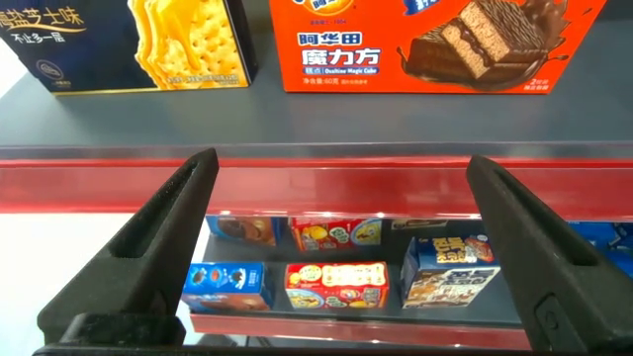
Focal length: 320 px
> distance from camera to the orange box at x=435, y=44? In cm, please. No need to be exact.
The orange box at x=435, y=44 sits about 20 centimeters away.
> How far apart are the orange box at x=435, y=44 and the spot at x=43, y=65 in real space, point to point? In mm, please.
Just about 265 millimeters.
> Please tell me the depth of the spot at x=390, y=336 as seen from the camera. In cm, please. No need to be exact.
Its depth is about 51 centimeters.
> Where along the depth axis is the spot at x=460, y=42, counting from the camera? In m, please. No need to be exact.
The spot at x=460, y=42 sits about 0.20 meters away.
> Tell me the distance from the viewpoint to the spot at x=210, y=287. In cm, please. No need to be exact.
About 46 centimeters.
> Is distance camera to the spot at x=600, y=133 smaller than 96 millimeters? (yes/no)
No
